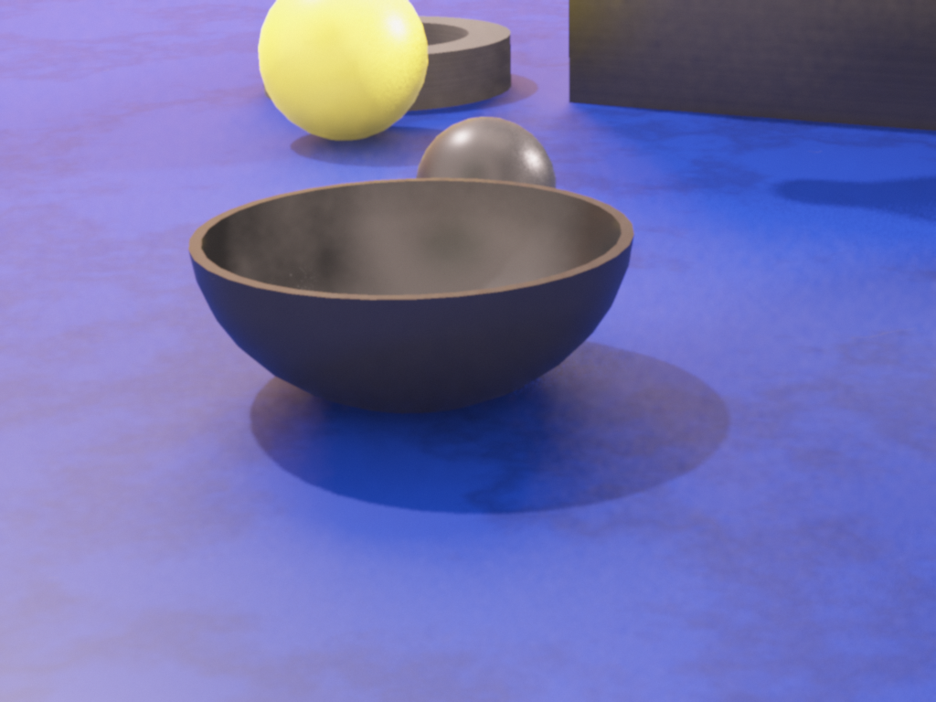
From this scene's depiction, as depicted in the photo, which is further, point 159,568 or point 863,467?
point 863,467

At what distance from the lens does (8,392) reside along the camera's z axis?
0.418 m

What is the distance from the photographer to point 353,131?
2.166 feet

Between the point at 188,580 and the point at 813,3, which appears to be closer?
the point at 188,580

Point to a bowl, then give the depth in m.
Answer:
[412,258], 0.455 m

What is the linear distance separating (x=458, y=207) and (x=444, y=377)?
0.094 m

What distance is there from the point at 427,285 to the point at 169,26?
0.569 metres

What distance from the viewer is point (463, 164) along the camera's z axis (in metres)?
0.492

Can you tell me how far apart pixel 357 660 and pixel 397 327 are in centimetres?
9.1

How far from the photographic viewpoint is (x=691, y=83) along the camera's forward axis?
2.331 ft

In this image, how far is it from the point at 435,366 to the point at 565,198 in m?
0.087

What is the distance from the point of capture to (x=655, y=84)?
71.8 cm

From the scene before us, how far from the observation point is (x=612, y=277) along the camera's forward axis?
0.386 meters

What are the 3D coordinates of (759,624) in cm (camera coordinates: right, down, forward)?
(5.2, 4.8, 30.0)

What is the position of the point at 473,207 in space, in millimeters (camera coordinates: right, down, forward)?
(2, -38, 454)

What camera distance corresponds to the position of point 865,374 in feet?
1.365

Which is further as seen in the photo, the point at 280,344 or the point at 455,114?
the point at 455,114

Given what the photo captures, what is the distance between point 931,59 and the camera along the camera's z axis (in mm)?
662
